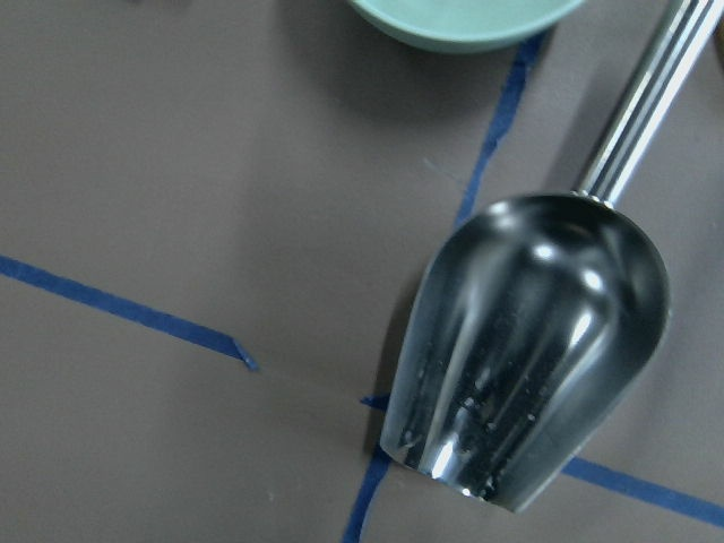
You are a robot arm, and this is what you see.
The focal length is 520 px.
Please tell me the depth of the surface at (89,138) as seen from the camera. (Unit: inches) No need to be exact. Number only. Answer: 11
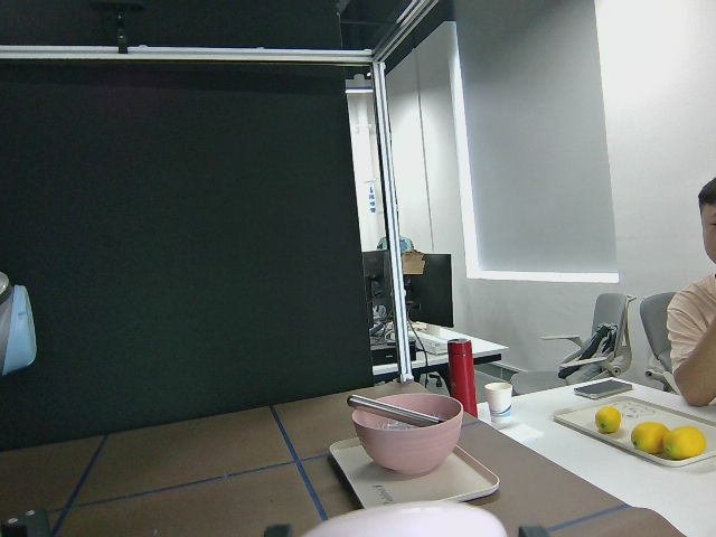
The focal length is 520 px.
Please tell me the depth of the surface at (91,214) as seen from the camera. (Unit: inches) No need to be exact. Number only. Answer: 49
